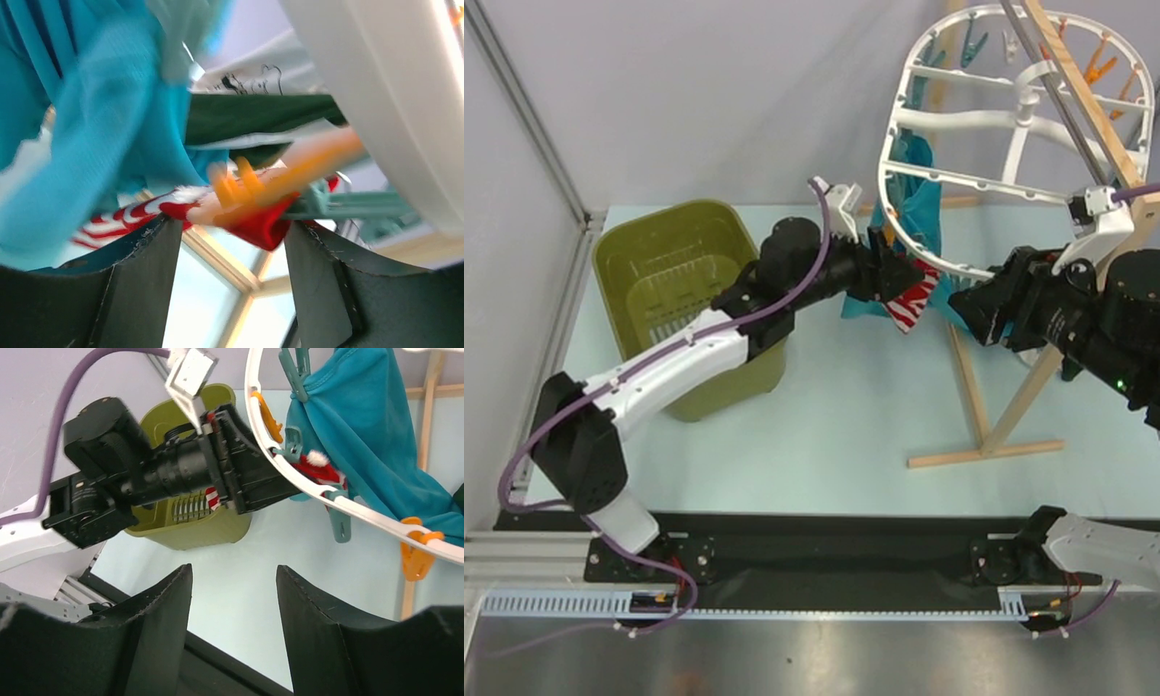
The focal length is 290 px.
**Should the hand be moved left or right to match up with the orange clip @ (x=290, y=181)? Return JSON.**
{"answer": "right"}

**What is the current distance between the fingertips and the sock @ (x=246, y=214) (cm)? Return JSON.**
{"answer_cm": 3.5}

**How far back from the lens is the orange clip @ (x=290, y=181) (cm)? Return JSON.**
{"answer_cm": 10.8}

